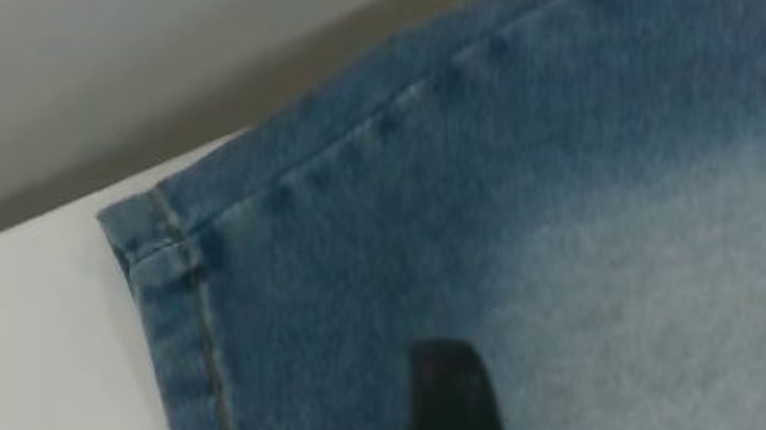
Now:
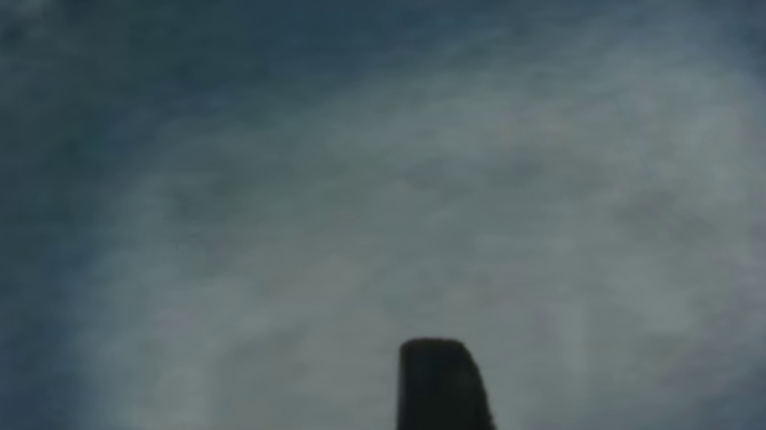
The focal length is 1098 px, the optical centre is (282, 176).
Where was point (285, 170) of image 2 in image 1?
[622, 259]
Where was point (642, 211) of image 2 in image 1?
out of view
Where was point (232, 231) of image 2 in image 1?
[577, 314]
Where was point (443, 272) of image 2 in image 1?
out of view
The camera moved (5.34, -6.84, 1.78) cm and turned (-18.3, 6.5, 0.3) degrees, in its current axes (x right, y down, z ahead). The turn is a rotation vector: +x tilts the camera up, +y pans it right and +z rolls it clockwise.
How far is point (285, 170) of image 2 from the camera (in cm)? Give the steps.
In image 1: (622, 259)
Lens distortion: small
Corrected for the turn = (622, 259) rotated by (18.3, -6.5, -0.3) degrees = (495, -96)
Shift in y = -96 - 170 = -266 px
Pixels from centre = -96 - 176 = -272 px
Depth = (focal length * move down - pixels from centre * move ahead) / shift = (1098 * (-6.84) - (-272) * 1.78) / (-266) = (-7510.32 - (-484.16)) / (-266) = -7026.16 / (-266) = 26.4 cm
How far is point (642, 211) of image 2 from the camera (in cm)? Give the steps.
In image 1: out of view, so can't triangulate
Depth ≈ 26.0 cm
